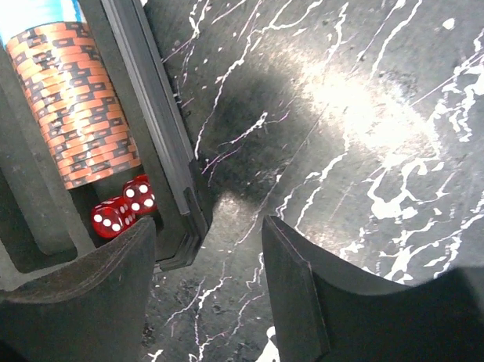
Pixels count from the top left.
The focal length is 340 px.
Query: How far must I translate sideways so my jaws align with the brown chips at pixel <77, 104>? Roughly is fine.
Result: 2 in to the left, approximately.
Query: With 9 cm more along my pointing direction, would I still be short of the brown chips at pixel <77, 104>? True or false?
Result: False.
